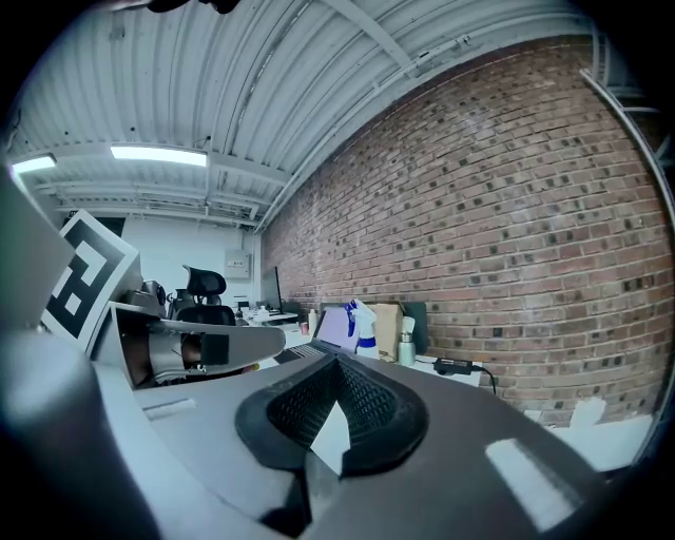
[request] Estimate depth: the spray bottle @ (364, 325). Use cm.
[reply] Relative to the camera, the spray bottle @ (364, 325) sits at a depth of 27.7 centimetres.
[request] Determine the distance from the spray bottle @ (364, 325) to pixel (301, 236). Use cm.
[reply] The distance separating the spray bottle @ (364, 325) and pixel (301, 236) is roughly 164.2 centimetres.
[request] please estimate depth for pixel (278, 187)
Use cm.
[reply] Measured from the camera, pixel (278, 187) is 218.5 centimetres away.
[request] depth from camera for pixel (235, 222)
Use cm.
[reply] The camera is separated from pixel (235, 222) by 256.4 centimetres.
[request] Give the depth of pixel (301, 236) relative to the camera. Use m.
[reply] Seen from the camera, pixel (301, 236) lies at a depth of 1.775 metres.
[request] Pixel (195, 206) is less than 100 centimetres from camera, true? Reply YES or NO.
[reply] NO
